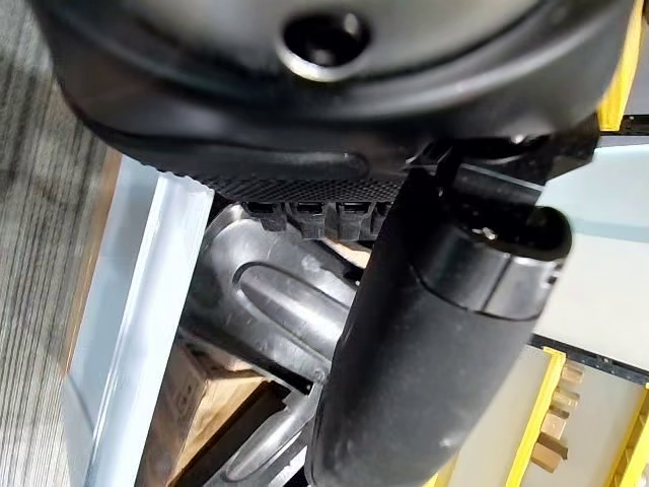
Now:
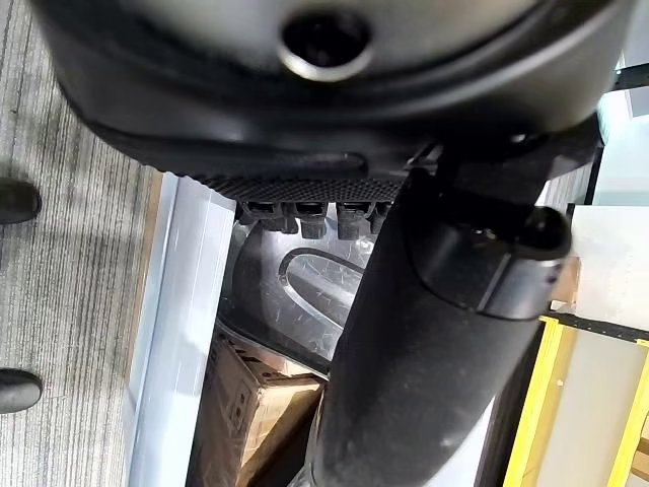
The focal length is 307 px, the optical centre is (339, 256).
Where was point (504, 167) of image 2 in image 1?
on the gripper
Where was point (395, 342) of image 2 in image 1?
on the gripper
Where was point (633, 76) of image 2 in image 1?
hidden
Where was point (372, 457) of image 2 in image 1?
on the gripper
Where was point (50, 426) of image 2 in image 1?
out of view
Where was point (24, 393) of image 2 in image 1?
out of view
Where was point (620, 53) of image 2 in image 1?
on the gripper
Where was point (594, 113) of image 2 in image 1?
on the gripper
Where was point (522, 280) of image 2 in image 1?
on the gripper
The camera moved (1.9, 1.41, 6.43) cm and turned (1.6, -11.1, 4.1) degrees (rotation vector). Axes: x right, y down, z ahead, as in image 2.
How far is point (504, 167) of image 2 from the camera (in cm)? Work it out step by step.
Same point in image 1: it moves with the camera, so can't triangulate
Estimated depth: about 5.4 cm
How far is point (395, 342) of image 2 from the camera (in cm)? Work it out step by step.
Same point in image 1: it moves with the camera, so can't triangulate
Estimated depth: about 6.1 cm
